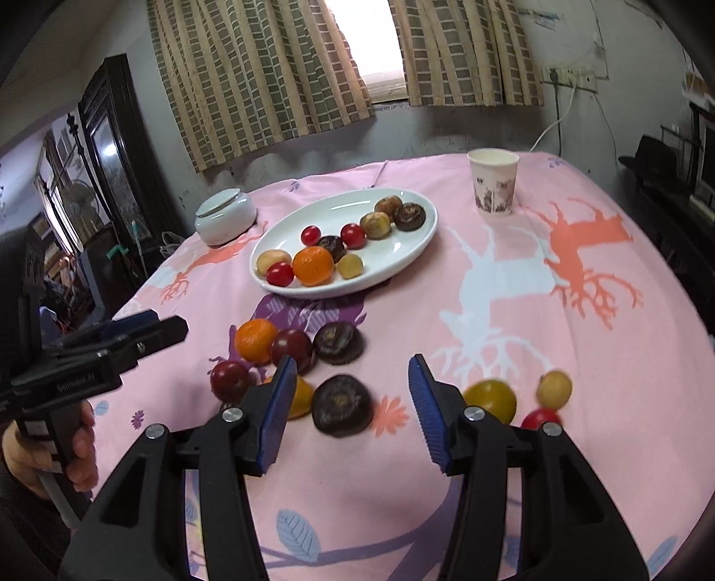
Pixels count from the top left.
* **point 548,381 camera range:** 145 millimeters
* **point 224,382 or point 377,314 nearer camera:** Point 224,382
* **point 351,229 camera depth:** 340 millimeters
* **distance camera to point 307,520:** 135 millimeters
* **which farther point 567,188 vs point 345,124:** Point 345,124
